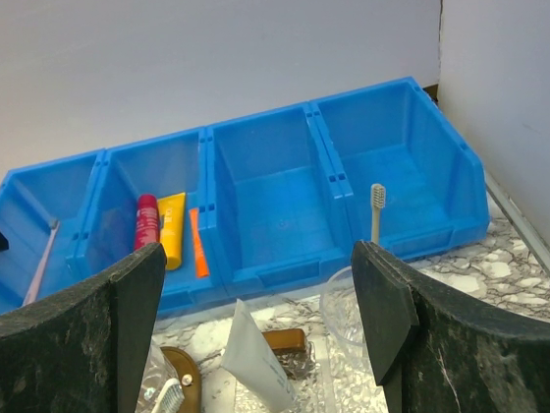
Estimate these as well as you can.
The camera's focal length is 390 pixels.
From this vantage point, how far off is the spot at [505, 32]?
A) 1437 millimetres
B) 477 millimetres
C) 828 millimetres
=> B
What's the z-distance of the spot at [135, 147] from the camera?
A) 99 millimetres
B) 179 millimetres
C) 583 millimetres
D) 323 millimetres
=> C
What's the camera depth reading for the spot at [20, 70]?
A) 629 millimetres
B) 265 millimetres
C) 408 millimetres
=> A
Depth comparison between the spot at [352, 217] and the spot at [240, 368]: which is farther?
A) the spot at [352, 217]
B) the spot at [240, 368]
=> A
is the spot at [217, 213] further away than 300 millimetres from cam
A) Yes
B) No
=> A
